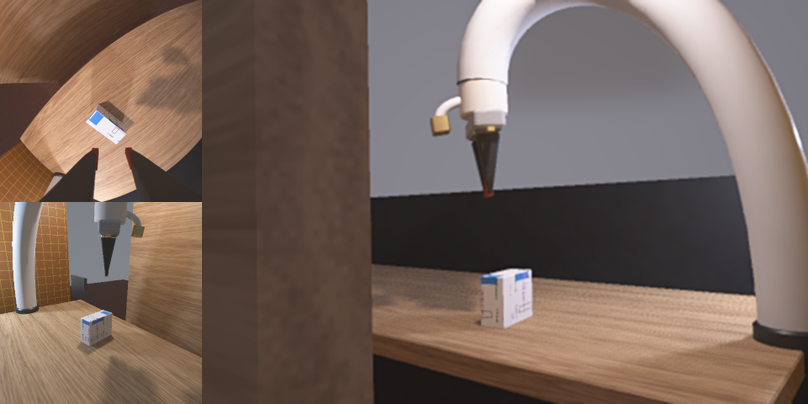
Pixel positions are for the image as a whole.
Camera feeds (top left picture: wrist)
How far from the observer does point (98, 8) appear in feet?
1.51

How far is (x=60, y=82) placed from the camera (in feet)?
3.81

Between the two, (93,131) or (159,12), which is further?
(159,12)

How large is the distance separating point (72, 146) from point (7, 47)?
51.7cm

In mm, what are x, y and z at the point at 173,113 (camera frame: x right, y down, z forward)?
(243, 41, 273)

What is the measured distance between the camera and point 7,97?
123.9cm

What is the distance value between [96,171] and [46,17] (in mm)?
708

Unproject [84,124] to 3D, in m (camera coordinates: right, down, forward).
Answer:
(-0.051, 0.071, 0.291)

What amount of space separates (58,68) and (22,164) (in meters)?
0.84

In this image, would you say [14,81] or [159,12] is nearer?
[14,81]

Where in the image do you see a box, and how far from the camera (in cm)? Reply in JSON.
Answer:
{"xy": [106, 124], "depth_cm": 21.3}

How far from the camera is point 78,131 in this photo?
0.970 ft

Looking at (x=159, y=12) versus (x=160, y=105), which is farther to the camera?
(x=159, y=12)

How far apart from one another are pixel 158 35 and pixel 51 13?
0.47m

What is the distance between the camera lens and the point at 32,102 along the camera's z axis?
4.006 feet

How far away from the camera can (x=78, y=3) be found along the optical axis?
33.5 cm

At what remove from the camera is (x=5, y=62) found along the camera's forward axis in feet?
1.02

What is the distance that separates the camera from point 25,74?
533mm
